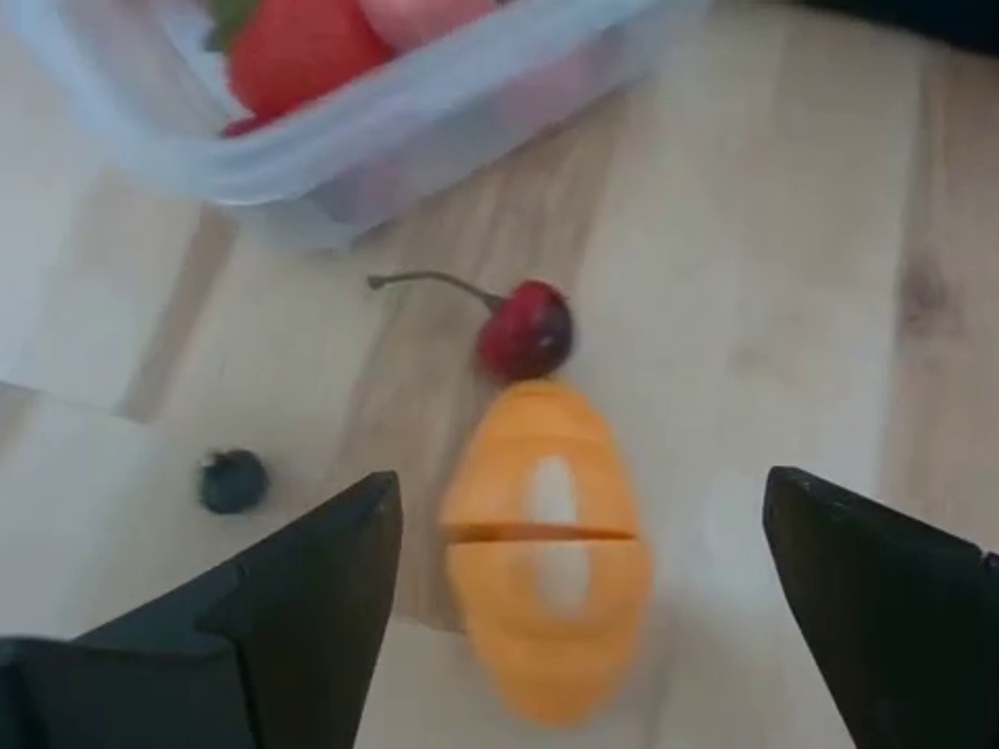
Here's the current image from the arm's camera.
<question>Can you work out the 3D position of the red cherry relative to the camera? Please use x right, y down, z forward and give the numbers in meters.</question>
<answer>0.002, -0.012, 0.162</answer>
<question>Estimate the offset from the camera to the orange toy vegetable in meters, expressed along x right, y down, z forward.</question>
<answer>0.004, 0.031, 0.126</answer>
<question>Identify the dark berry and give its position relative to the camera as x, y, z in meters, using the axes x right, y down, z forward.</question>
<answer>-0.065, 0.022, 0.151</answer>
